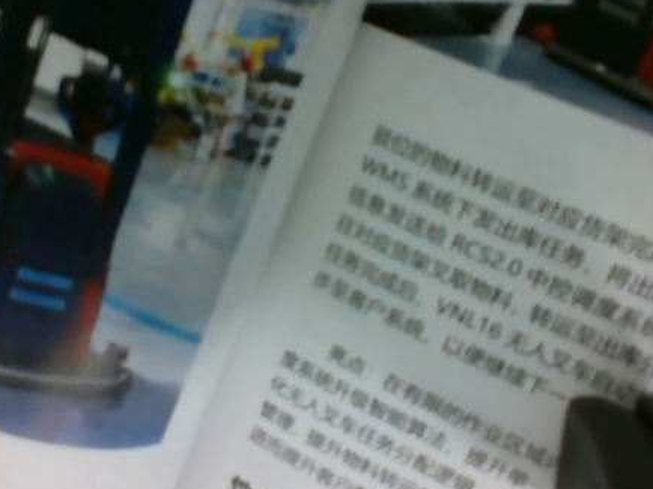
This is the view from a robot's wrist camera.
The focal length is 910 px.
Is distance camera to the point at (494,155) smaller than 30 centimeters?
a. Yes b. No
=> a. Yes
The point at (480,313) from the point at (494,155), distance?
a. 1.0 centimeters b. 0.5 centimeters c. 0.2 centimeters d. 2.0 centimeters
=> d. 2.0 centimeters
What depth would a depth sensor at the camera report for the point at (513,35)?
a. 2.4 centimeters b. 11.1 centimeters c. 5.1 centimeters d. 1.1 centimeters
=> b. 11.1 centimeters
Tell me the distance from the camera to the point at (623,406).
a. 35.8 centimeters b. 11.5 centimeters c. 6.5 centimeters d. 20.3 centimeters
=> b. 11.5 centimeters
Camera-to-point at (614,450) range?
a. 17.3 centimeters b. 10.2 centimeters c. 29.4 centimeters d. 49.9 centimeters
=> b. 10.2 centimeters
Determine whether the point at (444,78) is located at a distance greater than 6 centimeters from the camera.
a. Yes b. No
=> a. Yes
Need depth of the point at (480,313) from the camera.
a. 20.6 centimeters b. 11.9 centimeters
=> b. 11.9 centimeters
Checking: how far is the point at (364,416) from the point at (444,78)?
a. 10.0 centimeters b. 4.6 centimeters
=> b. 4.6 centimeters
